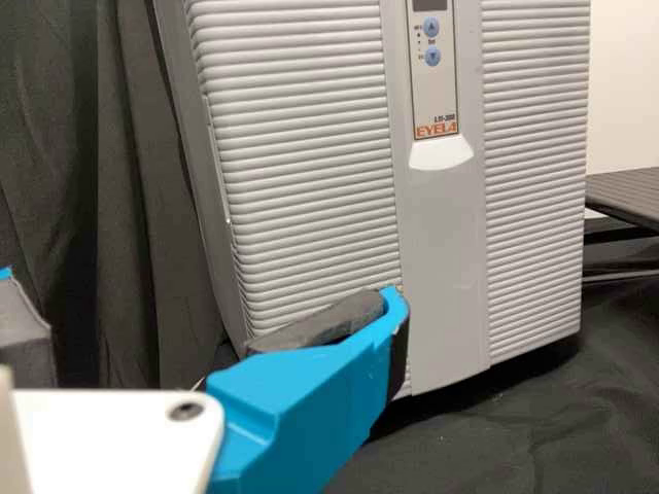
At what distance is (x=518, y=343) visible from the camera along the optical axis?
0.419 m

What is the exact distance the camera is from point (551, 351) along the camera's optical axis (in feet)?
1.564

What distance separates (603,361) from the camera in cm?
45.2

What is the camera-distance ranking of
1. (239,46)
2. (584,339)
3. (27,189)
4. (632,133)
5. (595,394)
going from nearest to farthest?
(239,46) → (595,394) → (584,339) → (27,189) → (632,133)

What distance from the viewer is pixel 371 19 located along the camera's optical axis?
0.310 meters

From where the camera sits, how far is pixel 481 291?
15.39 inches

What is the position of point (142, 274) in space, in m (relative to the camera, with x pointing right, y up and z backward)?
(-0.304, -0.049, -0.766)

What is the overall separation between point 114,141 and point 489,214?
557 mm

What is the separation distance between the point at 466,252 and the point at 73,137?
53.1cm

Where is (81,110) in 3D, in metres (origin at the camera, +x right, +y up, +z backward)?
(-0.330, 0.180, -0.626)

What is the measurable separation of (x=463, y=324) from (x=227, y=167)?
0.767 feet

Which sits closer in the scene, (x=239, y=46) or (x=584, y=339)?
(x=239, y=46)

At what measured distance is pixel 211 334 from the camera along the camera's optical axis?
86.2 centimetres

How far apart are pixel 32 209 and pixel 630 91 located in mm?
856

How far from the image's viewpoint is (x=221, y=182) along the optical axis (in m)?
0.310

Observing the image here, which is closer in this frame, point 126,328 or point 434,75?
point 434,75

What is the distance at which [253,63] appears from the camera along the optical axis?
292 millimetres

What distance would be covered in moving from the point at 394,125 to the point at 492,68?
9.1cm

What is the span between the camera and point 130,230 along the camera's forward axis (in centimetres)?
72.6

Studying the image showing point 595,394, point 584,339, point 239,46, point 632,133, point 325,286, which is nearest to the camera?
point 239,46

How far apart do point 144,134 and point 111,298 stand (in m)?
0.271

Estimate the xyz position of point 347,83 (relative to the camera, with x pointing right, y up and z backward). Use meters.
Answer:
(0.014, 0.109, -0.314)

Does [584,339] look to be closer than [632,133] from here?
Yes
